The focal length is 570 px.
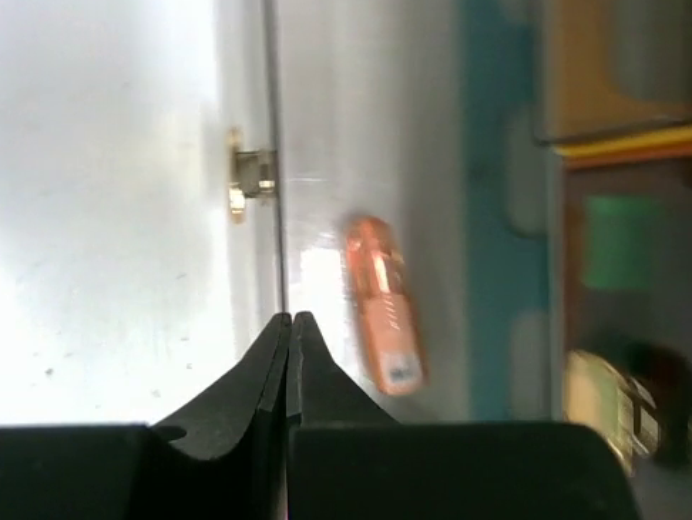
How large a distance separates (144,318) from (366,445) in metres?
0.242

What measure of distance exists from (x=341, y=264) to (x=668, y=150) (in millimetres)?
152

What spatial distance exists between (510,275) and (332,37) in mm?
149

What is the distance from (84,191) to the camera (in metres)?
0.244

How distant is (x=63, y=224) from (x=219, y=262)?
7.1cm

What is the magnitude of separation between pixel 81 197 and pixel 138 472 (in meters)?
0.240

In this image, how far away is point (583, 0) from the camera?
0.183m

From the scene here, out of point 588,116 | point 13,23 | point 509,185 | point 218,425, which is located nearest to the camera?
point 218,425

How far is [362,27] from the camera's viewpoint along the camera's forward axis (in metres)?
0.269

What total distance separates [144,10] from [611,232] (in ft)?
0.694

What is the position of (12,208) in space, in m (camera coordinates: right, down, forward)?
(-0.146, -0.022, 0.237)

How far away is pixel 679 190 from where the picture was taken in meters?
0.158

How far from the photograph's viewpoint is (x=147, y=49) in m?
0.246

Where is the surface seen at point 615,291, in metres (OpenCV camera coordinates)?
(0.087, 0.010, 0.186)

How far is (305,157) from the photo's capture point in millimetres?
267

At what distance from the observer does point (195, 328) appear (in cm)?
26.1

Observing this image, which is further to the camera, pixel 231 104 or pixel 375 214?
pixel 375 214

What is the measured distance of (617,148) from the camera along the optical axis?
0.581ft

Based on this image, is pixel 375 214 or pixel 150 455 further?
pixel 375 214

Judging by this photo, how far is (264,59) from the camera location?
0.259 meters

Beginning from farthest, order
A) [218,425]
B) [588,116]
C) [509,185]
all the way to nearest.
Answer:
[509,185]
[588,116]
[218,425]

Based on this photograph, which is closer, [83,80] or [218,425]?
[218,425]

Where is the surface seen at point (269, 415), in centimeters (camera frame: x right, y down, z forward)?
(-1.1, 2.3, 8.2)
